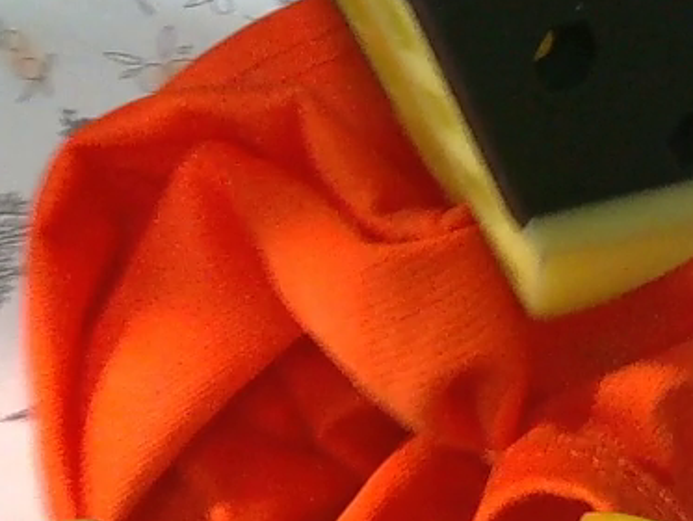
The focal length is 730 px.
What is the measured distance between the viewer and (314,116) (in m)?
0.13

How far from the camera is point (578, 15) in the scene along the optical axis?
0.06m

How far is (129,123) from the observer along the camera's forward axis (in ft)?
0.46

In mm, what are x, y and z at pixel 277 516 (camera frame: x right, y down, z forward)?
(-14, 53, 149)

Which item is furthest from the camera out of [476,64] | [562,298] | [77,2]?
[77,2]

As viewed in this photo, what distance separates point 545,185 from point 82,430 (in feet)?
0.38

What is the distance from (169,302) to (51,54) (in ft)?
0.32

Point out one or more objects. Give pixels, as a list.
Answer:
- bunched t-shirt [350, 391]

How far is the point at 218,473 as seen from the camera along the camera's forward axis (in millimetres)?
150

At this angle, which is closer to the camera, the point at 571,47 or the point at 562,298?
the point at 571,47

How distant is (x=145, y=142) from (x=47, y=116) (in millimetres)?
69

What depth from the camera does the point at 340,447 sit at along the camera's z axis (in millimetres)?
155

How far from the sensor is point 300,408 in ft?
0.51

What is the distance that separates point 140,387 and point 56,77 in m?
0.10

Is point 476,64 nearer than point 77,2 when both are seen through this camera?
Yes

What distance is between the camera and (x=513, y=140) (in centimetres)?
6.6

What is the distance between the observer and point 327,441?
0.15 m

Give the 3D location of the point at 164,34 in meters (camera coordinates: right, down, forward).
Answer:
(-0.055, -0.067, 0.217)
